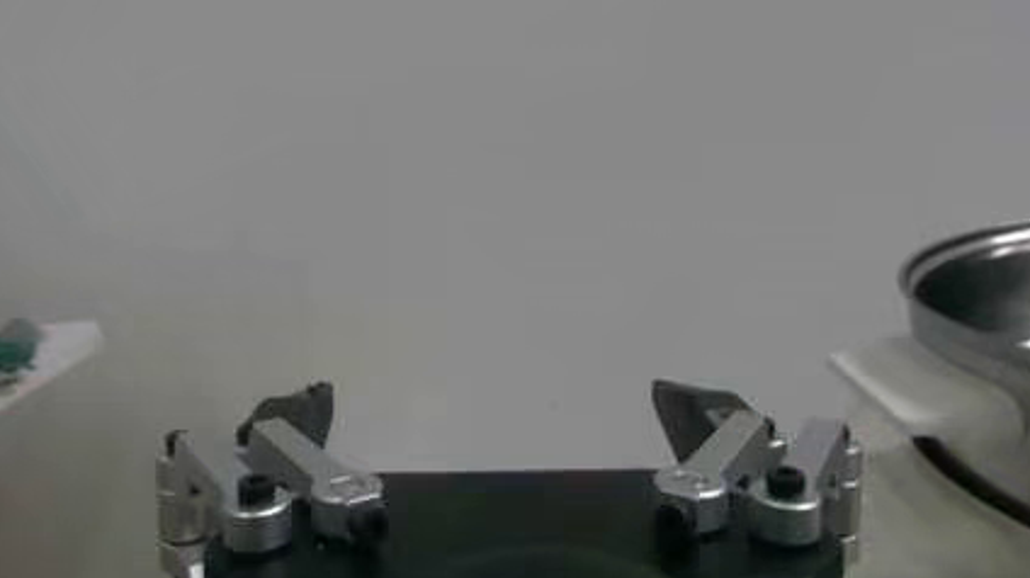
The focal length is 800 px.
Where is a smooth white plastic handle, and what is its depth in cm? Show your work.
Location: (941, 401)
Edges: (848, 353), (1003, 439)
Apparent size = sqrt((1003 - 848)^2 + (439 - 353)^2) = 177 px
Physical size: about 7.6 cm
Depth = focal length * physical size / apparent size = 800 * 7.6 / 177 = 34.4 cm
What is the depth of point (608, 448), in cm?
68.6
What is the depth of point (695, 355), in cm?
66.2
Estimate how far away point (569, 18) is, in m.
0.632
